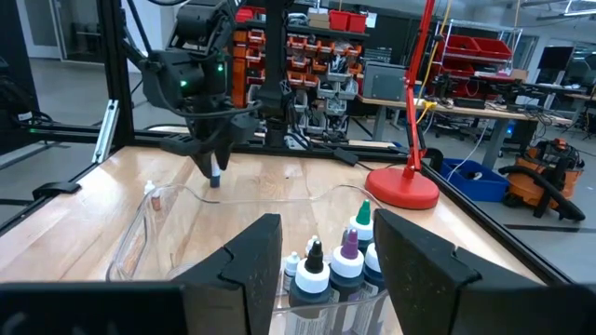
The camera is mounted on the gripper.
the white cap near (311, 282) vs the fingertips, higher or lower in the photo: lower
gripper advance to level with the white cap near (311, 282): 10 centimetres
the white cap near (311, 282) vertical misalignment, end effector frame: down by 11 centimetres
